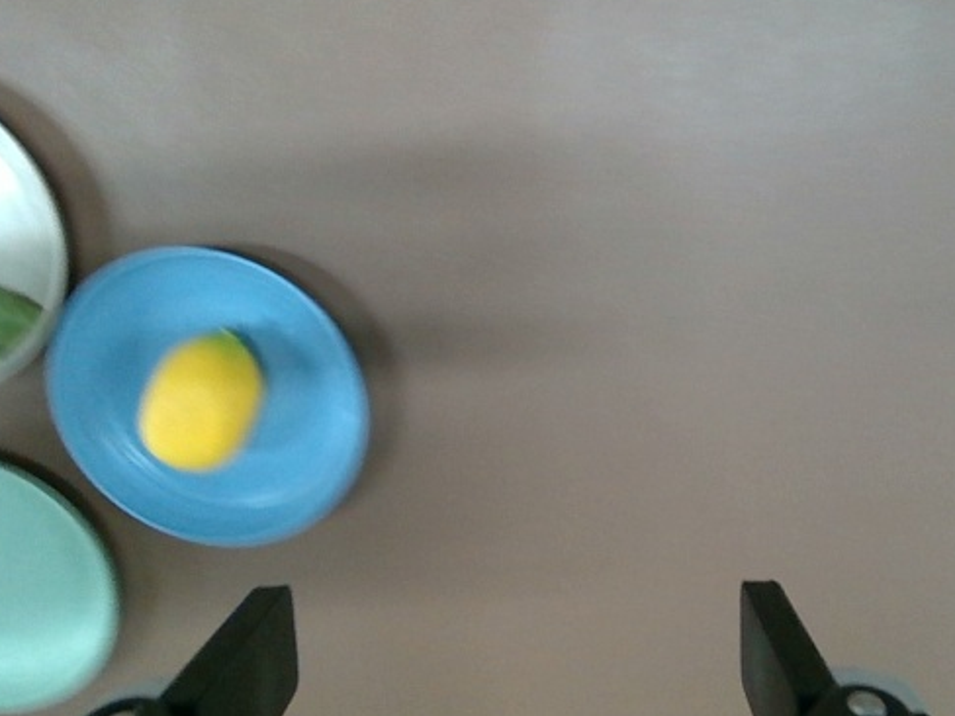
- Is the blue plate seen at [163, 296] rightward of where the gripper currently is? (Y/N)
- N
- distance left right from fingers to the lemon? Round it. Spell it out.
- Left eight inches
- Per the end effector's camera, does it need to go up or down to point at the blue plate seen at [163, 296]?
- Up
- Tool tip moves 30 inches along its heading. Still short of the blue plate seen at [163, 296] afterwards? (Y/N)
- N
